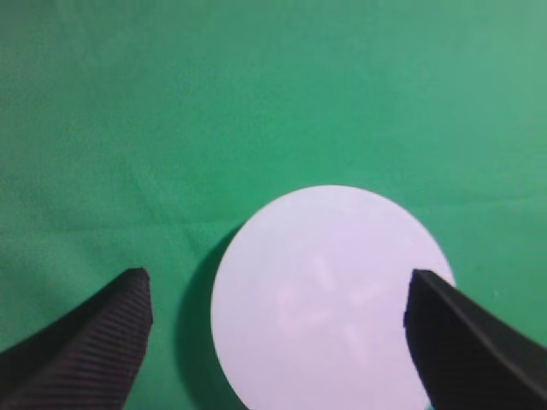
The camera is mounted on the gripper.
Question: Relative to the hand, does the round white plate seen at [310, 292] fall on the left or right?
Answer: Right, that's it.

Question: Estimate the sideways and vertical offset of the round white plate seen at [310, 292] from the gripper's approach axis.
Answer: Move the gripper 0.015m right and 0.047m down.

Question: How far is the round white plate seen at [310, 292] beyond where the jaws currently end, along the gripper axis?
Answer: Approximately 0.072m.

